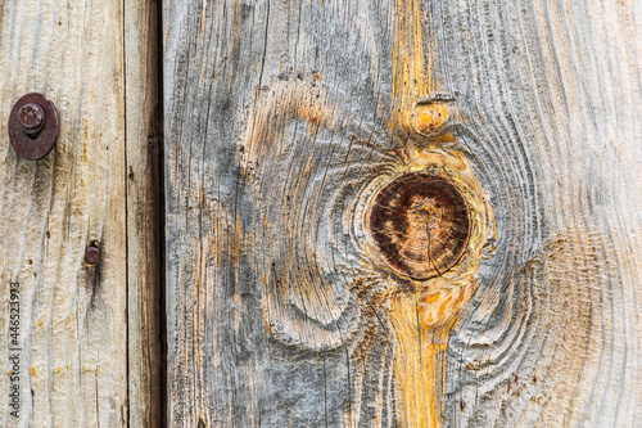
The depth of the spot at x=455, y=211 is 225 mm.
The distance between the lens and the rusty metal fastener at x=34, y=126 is 230 mm.
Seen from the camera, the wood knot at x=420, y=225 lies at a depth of 226 mm.
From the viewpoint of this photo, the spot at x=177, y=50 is 234 mm away.
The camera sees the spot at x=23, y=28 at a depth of 238 mm.
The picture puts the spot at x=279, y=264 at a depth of 232 mm.
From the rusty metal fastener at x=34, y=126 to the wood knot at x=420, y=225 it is 156 mm.
